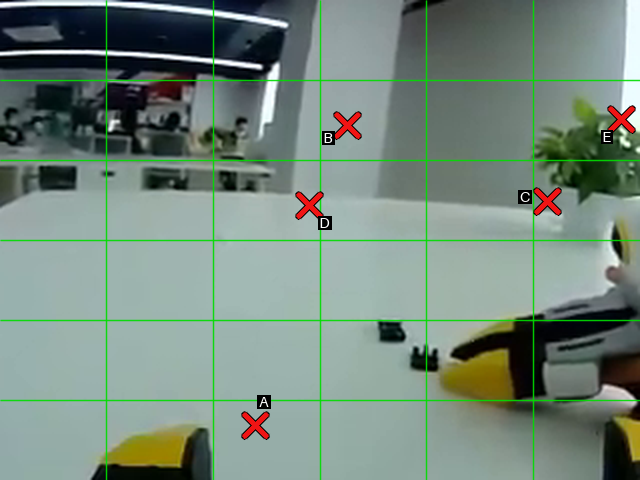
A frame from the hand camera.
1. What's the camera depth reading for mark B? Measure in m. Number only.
3.53
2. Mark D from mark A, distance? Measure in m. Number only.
0.81
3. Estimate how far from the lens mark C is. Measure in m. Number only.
2.56
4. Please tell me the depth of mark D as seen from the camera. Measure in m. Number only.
1.00
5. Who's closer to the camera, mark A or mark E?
mark A
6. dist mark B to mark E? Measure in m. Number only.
2.20
